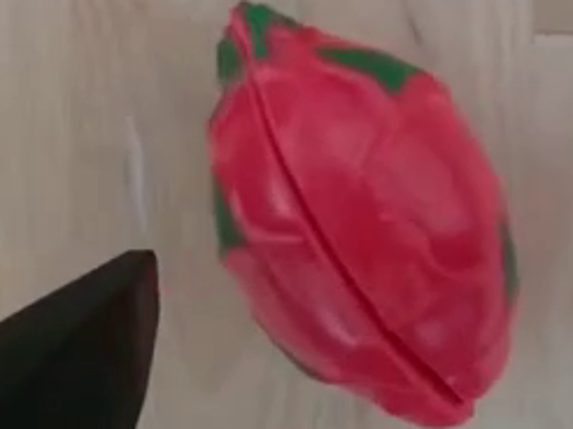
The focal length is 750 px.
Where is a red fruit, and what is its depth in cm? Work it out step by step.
Position in the image: (366, 250)
Opposite edges: (212, 164), (516, 283)
Size in the image = √((516 - 212)² + (283 - 164)²) = 326 px
Physical size ≈ 5.2 cm
Depth = focal length × physical size / size in the image = 750 × 5.2 / 326 = 12.0 cm
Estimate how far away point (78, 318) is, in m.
0.080
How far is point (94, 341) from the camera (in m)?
0.082
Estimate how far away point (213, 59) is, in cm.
15.4
